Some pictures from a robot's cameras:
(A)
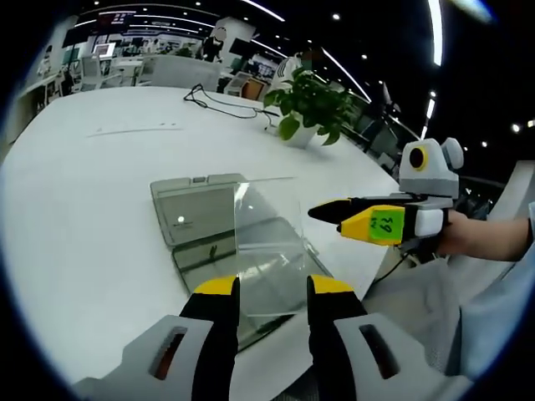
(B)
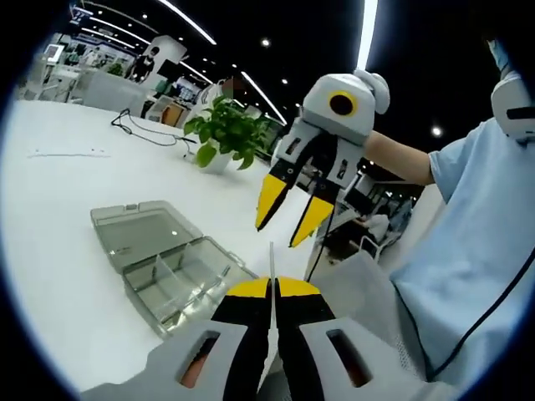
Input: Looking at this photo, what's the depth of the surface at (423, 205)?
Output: It's roughly 194.9cm from the lens.
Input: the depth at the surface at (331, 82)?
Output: Depth: 12.8cm.
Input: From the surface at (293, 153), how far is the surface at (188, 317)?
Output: Best guess: 23.1cm.
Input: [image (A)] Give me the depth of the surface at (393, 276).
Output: I'd estimate 28.0cm.
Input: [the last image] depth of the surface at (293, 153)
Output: The camera is 17.3cm from the surface at (293, 153).
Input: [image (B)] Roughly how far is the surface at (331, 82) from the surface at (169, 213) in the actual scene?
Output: Around 31.8cm, point to point.
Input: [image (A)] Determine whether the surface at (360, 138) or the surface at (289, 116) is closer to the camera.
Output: That's the surface at (289, 116).
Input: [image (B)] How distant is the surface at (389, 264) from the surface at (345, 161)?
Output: Straight line: 233.3cm.
